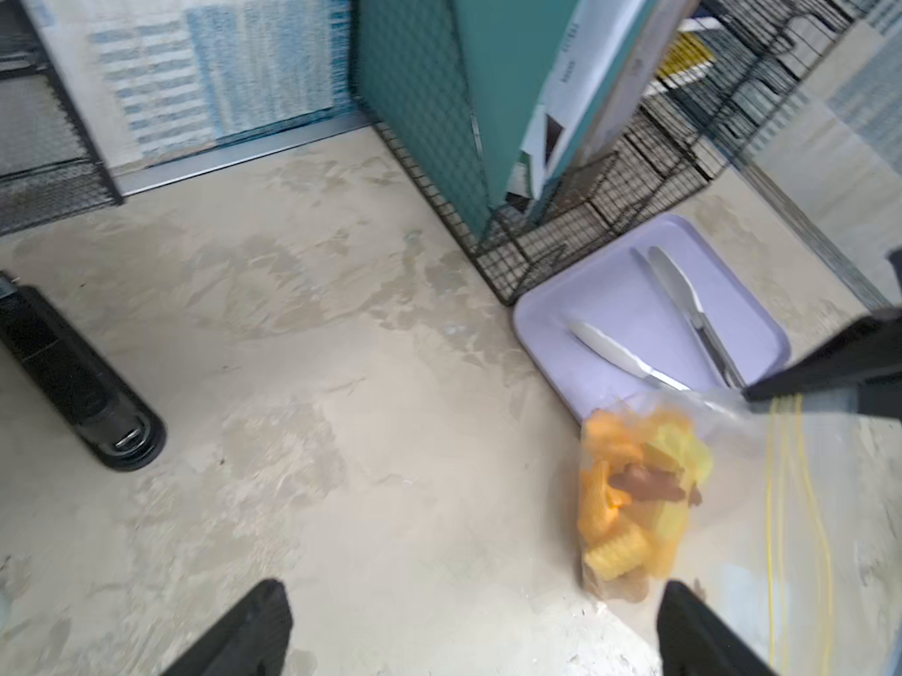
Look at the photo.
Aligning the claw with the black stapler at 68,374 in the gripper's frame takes 26.0 cm left and 4.9 cm down.
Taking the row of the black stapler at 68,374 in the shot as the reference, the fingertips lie below it.
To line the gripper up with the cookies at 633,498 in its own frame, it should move 11.1 cm right and 14.1 cm down.
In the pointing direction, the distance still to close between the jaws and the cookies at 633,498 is 17.8 cm.
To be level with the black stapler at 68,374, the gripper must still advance 18.3 cm.
